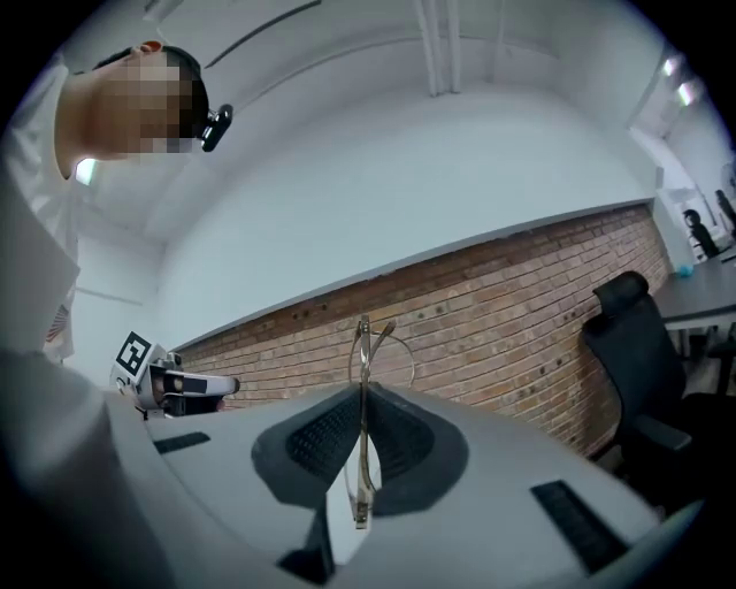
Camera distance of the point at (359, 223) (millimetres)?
Roughly 773 mm.

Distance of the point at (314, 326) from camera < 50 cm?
No.

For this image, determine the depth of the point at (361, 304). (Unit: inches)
Roughly 33.0 in.

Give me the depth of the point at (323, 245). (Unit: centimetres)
Roughly 79.8 cm.

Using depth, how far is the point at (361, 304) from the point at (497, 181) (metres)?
Roughly 0.918 m.

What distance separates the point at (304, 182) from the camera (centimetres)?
Roughly 94.5 cm.

